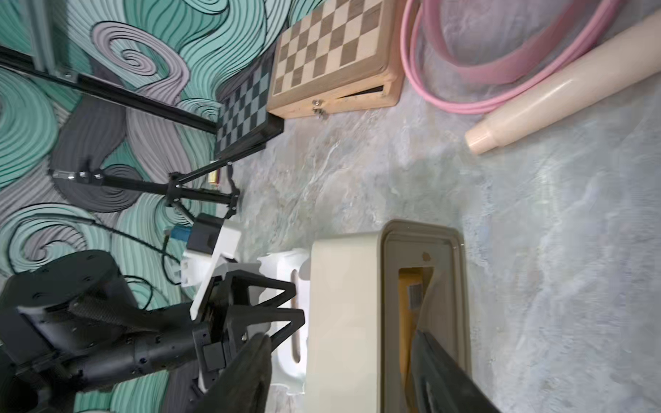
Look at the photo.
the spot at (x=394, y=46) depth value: 27.2 cm
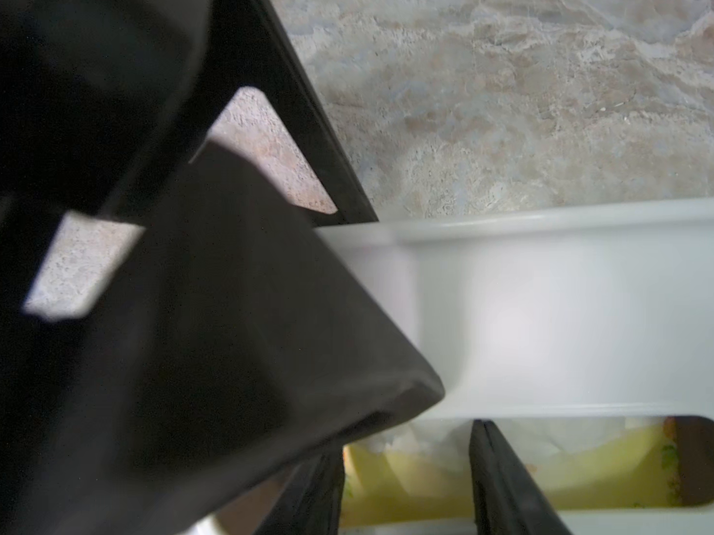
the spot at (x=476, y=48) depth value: 14.6 cm
